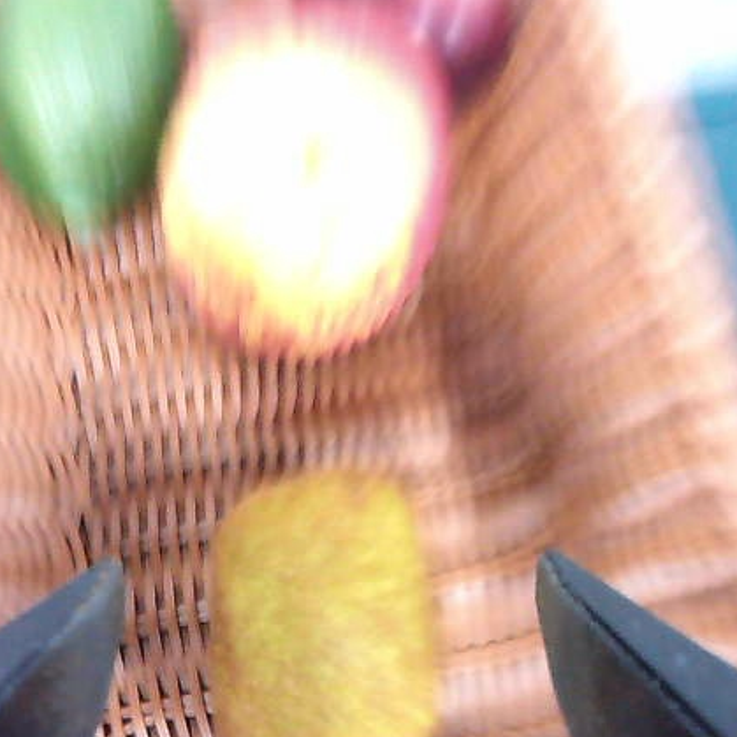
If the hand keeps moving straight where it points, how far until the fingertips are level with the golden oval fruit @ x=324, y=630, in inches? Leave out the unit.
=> 1.5
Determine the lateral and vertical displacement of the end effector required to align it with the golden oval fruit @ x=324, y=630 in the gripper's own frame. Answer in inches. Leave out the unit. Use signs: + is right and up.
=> (-0.1, -1.5)
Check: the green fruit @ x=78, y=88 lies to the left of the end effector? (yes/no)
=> yes
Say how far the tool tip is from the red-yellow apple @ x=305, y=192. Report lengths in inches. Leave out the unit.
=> 3.8
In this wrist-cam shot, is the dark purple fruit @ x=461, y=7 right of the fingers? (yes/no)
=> yes
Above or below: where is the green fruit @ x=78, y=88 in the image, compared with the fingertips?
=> above
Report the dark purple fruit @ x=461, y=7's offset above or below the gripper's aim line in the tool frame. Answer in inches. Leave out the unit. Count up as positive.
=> 3.6
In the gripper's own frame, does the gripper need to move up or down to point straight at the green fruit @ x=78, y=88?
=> up
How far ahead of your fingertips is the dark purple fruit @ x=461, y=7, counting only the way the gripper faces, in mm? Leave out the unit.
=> 129
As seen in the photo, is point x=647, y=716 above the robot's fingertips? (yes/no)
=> no
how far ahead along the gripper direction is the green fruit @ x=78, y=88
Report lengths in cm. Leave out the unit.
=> 11.7
